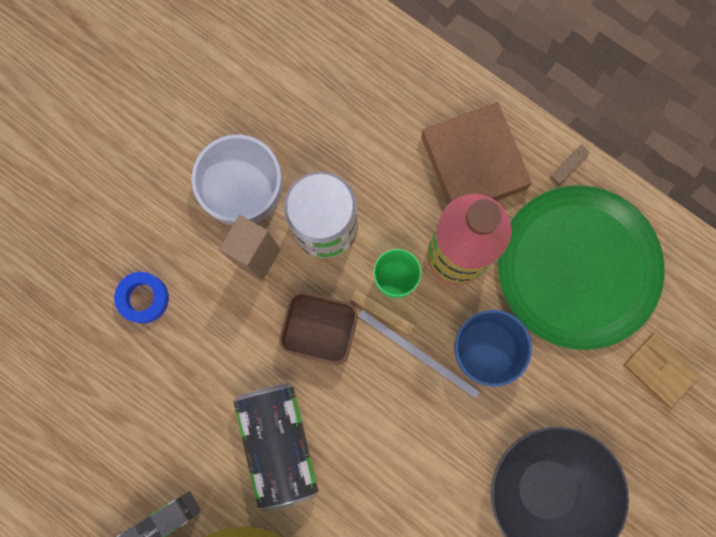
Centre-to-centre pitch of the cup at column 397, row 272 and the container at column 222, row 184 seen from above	21 cm
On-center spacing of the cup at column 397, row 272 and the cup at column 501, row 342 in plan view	13 cm
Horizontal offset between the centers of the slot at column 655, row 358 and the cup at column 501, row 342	18 cm
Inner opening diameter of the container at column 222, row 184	9 cm
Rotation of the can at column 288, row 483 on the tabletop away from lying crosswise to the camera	76 deg
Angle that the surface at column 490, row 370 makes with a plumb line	89 deg
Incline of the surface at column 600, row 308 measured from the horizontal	0 deg
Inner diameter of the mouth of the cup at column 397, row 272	5 cm
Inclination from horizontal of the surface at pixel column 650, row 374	0 deg
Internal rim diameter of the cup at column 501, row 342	7 cm
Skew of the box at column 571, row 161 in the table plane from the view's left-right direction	45 deg
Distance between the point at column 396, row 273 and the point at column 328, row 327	10 cm
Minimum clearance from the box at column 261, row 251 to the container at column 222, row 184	1 cm
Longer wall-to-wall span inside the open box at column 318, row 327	7 cm
